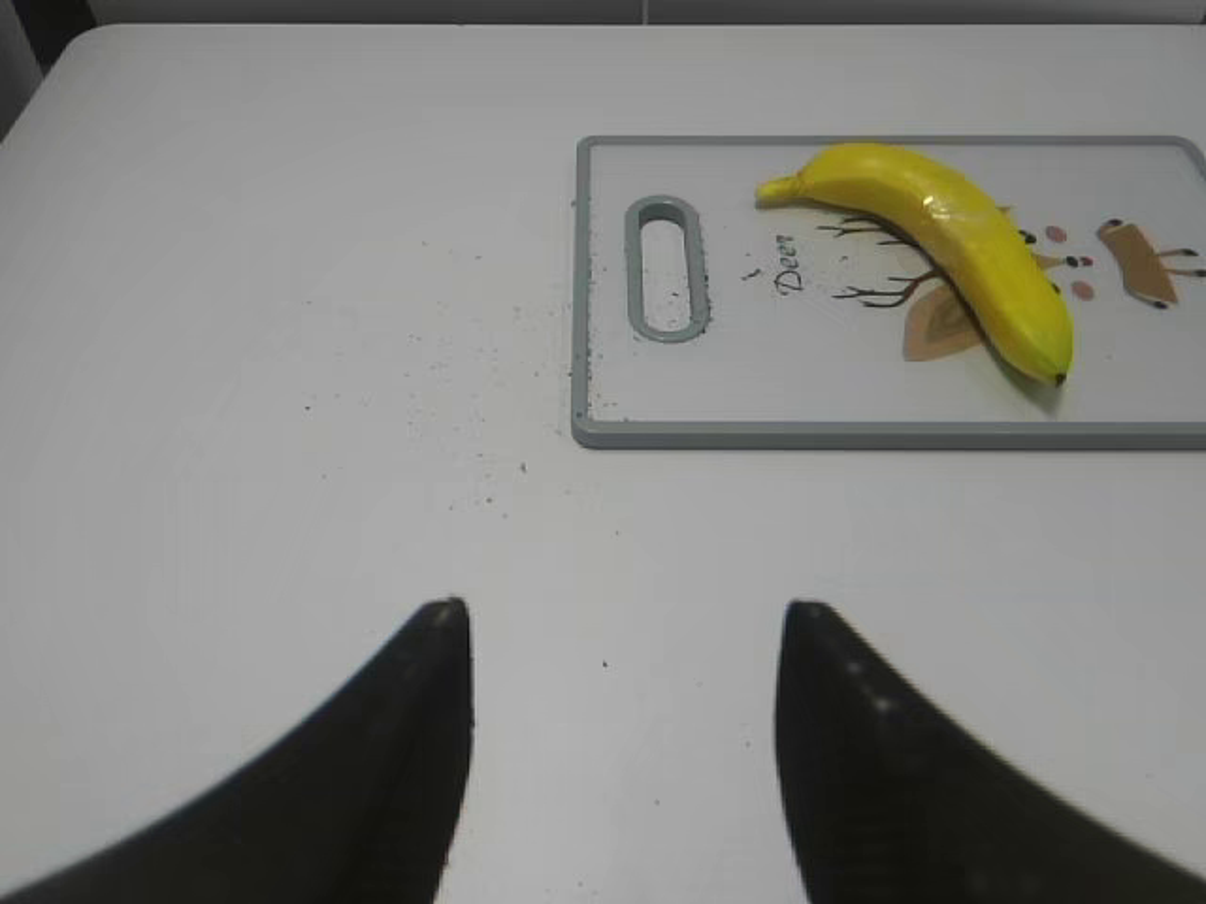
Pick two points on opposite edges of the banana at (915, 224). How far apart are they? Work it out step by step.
True size ≈ 16.1 cm
Endpoints: (812, 159), (1072, 324)
Size in pixels = √((1072 − 812)² + (324 − 159)²) = 308 px
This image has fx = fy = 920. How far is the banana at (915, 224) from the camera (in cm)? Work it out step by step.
Distance = focal length × true size / size in pixels = 920 × 16.1 / 308 = 48.1 cm
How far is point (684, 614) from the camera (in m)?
0.36
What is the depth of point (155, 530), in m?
0.39
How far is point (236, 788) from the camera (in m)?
0.08
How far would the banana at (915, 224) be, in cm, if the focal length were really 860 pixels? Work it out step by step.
Distance = focal length × true size / size in pixels = 860 × 16.1 / 308 = 45.0 cm
